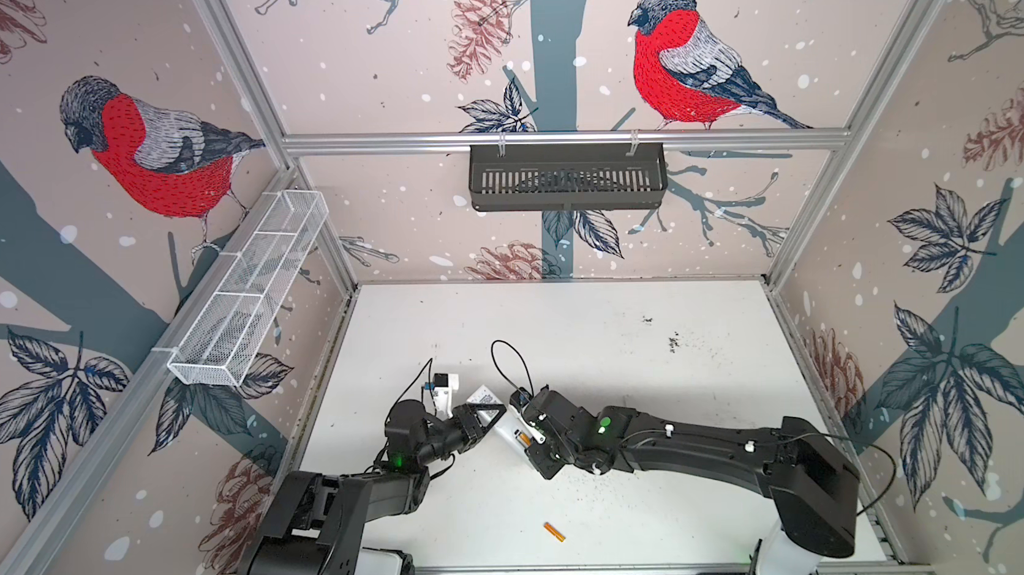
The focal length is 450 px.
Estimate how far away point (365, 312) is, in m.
1.209
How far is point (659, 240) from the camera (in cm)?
121.0
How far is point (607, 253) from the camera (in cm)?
124.5
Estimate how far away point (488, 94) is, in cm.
92.2
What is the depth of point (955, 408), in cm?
71.3
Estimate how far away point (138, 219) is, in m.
0.650
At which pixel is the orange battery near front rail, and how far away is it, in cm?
(547, 525), 82.8 cm
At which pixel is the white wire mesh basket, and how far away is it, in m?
(225, 338), 0.733 m
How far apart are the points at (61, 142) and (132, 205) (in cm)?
10.7
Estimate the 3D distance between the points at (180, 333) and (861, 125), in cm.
129.9
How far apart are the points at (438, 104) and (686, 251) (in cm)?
73.0
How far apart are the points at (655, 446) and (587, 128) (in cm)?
72.1
